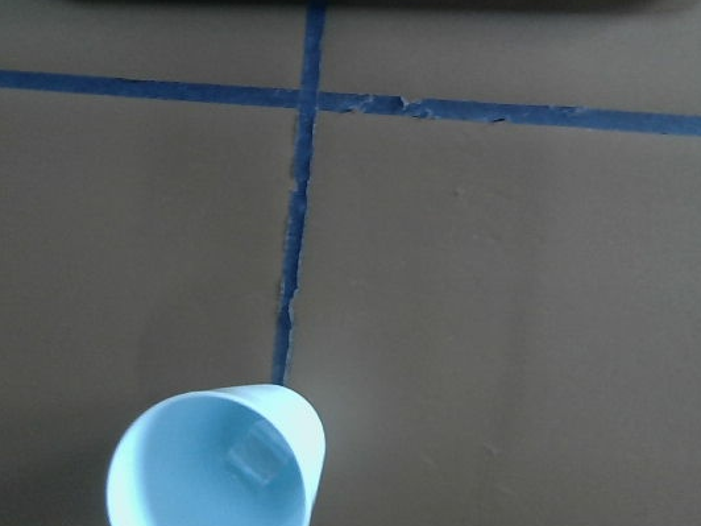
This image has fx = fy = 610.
Work out how far the point at (42, 525) is from the camera's viewpoint. Give it in cm.

32.5

Could you estimate how far the point at (481, 365) is from the camera (cm)?

29.4

camera to the point at (423, 456) distance pls
Give it in cm.

29.7

What is the depth value of the point at (423, 86) (cm)?

30.3

From this vantage point, how far off is the point at (643, 195) (cm)?

28.5

What's the distance between the point at (42, 525) and the point at (643, 195) (cm)?

34.7

